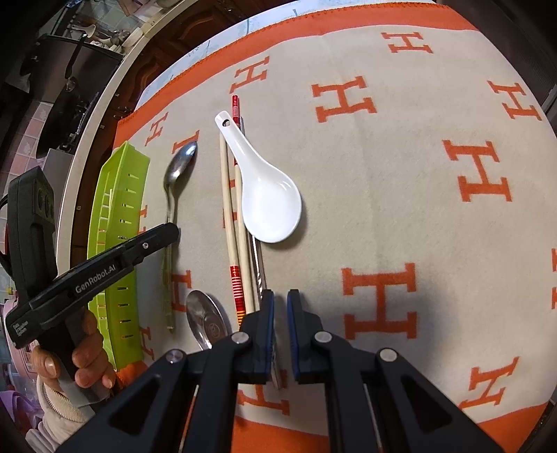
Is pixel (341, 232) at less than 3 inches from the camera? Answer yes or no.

No.

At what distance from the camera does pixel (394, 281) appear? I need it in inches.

4.3

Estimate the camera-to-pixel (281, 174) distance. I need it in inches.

5.4

